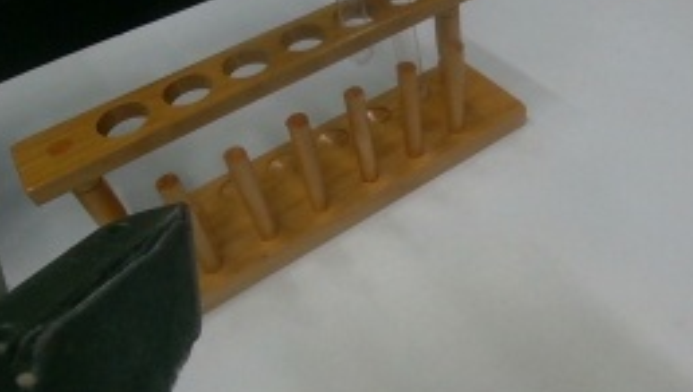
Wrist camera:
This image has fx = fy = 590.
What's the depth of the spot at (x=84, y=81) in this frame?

Maybe 451 mm.

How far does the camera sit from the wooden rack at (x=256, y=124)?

Approximately 384 mm.

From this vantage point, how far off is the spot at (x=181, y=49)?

Its depth is about 462 mm.

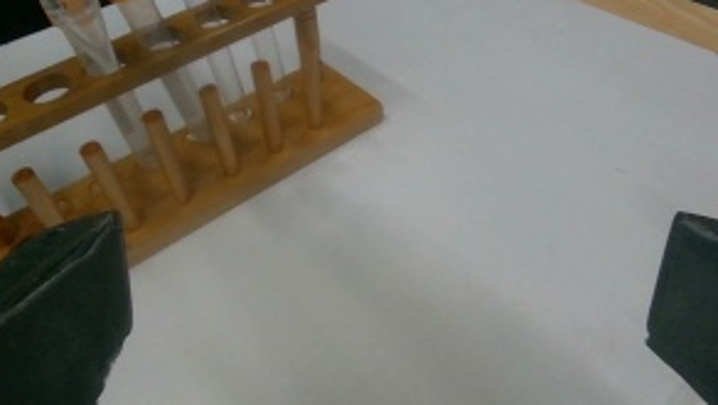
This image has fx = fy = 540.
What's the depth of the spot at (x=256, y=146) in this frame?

Maybe 314 mm.

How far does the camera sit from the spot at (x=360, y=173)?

Approximately 316 mm.

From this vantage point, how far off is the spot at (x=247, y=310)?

Its depth is about 257 mm.

